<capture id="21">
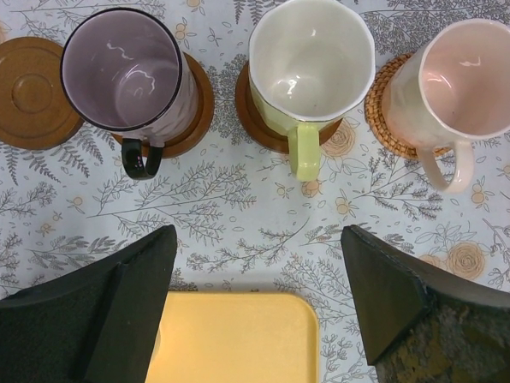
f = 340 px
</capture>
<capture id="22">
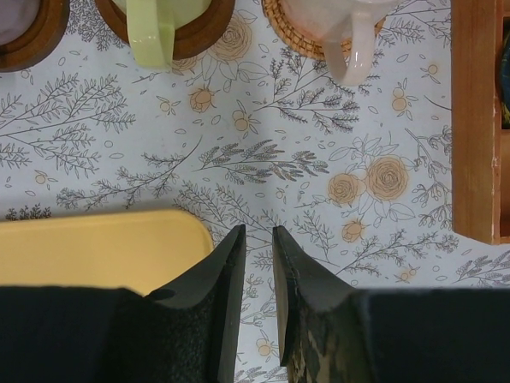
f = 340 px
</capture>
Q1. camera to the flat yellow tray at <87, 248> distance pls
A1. 11.0in

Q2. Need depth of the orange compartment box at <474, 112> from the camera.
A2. 10.4in

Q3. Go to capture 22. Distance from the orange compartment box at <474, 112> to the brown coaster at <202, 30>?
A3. 8.9in

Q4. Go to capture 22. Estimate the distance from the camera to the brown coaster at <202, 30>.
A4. 10.3in

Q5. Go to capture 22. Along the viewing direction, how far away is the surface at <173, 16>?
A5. 8.3in

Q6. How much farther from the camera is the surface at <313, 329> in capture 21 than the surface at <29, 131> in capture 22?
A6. 2.2in

